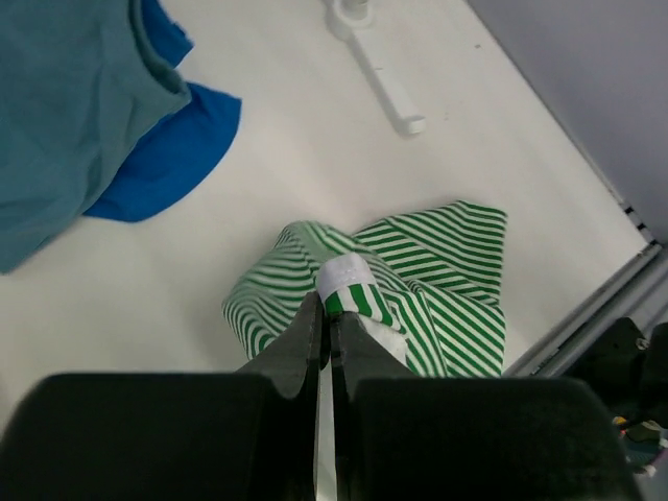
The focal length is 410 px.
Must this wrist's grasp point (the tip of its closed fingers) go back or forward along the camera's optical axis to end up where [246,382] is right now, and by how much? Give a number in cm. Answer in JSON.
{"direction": "back", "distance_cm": 11.5}

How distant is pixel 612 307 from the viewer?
1.705 feet

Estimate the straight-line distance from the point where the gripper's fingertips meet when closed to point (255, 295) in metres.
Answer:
0.212

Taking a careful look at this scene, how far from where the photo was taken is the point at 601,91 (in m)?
0.609

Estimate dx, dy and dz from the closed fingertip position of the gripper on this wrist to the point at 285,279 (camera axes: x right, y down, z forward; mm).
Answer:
(-42, 2, 206)

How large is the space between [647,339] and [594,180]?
231mm

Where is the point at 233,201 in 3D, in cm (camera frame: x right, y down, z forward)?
(-10.5, -5.4, 41.9)

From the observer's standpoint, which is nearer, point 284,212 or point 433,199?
point 284,212

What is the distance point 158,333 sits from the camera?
14.15 inches

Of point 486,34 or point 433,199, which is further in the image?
point 486,34

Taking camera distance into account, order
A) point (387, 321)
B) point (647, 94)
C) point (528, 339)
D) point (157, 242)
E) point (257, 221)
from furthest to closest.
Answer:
point (647, 94), point (528, 339), point (257, 221), point (157, 242), point (387, 321)

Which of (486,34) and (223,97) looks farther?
(486,34)

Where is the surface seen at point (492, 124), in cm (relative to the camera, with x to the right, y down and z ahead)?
(21.8, -18.1, 56.4)

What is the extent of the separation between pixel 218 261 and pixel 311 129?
19.2 cm

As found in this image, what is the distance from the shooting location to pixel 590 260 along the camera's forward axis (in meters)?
0.537

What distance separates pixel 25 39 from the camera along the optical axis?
0.854 ft

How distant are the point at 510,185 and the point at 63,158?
19.73 inches

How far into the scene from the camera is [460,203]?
49.6 centimetres

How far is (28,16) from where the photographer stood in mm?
244

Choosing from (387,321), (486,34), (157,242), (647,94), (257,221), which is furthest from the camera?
(486,34)

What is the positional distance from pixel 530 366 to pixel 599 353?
0.093 metres

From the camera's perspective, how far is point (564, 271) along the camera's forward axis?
0.517 meters

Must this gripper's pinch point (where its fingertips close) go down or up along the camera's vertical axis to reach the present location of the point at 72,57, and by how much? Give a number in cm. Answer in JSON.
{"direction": "up", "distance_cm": 14.5}

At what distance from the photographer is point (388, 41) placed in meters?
0.559

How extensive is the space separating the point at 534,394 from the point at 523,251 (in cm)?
52.2

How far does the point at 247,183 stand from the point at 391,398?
41.8 centimetres

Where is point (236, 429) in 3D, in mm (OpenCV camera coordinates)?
(-8, 14, 32)
